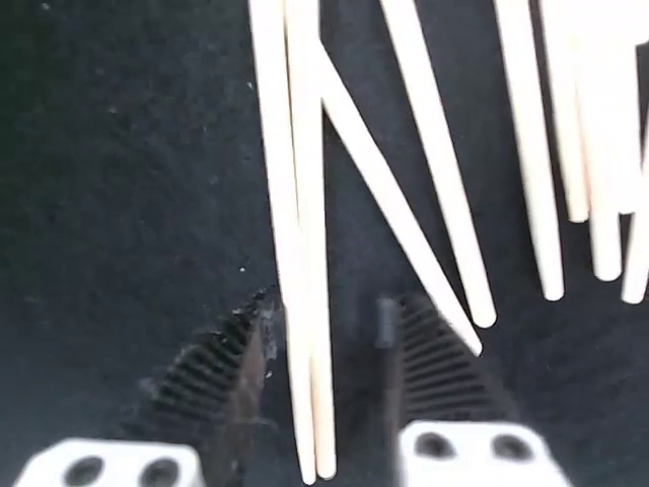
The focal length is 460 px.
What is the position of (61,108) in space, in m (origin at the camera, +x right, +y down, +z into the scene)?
(-0.057, -0.028, 0.096)

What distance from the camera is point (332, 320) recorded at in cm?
12.2

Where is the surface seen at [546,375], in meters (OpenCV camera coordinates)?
(0.062, 0.039, 0.135)

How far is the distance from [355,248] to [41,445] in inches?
4.29

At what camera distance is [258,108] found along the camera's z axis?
0.099 meters

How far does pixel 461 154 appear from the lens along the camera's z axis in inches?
4.19

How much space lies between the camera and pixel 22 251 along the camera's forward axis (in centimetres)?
10.8

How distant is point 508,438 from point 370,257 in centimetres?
5.2

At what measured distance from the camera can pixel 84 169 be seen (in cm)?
10.2

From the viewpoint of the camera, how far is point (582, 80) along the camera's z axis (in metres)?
0.102

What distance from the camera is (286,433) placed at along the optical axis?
14.1cm

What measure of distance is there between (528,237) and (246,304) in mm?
74

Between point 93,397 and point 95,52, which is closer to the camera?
point 95,52

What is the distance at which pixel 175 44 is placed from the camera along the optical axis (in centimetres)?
9.3

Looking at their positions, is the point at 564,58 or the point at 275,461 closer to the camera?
the point at 564,58

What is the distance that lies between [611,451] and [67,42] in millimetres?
190

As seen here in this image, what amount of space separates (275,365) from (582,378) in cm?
9.1

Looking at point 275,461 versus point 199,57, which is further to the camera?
point 275,461

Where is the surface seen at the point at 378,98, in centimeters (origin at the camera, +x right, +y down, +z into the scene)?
(1.0, -3.2, 10.0)

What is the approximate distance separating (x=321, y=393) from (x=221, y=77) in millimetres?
86

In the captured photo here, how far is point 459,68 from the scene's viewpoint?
99 mm
